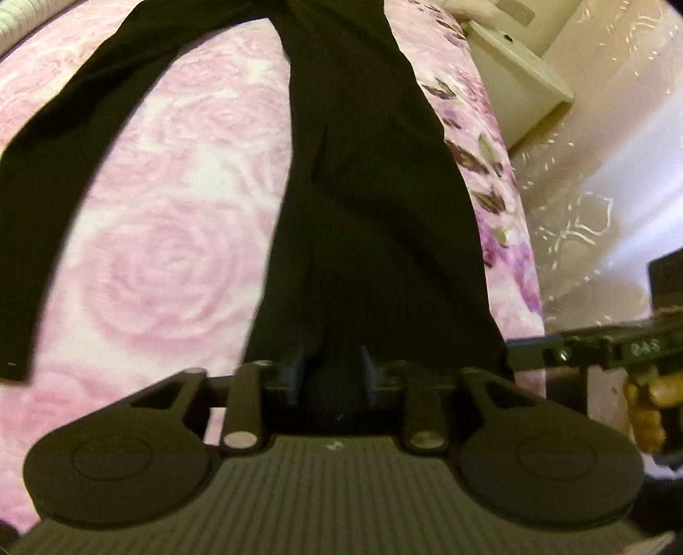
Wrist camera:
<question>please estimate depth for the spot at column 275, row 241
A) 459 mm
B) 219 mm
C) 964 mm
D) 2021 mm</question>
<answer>B</answer>
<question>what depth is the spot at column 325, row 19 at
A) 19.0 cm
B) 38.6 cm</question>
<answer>B</answer>
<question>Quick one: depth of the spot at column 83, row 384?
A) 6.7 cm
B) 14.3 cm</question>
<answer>B</answer>
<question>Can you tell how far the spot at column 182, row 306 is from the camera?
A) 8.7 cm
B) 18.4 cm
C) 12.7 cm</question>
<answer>B</answer>
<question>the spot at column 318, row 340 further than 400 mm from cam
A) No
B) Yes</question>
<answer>A</answer>
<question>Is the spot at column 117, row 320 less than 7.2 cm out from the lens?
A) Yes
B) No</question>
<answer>B</answer>
